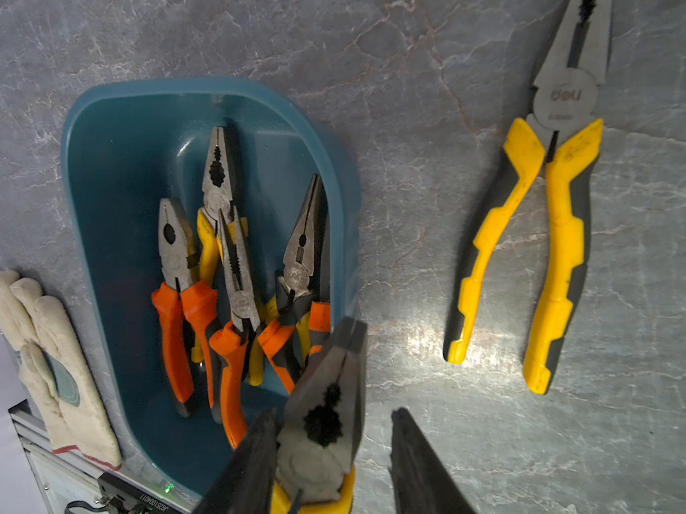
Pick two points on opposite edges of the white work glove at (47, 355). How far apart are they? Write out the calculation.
True span ~ 25.1 cm
Edges: (5, 270), (100, 462)
Apparent span = sqrt((100 - 5)**2 + (462 - 270)**2) = 214 px
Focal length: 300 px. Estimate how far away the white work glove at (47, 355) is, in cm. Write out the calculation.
Distance = focal length * true span / apparent span = 300 * 25.1 / 214 = 35.2 cm
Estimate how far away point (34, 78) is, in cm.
25.0
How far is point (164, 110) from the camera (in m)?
0.164
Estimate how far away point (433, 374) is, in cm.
19.4
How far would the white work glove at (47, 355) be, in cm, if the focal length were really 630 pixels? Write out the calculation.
Distance = focal length * true span / apparent span = 630 * 25.1 / 214 = 73.9 cm
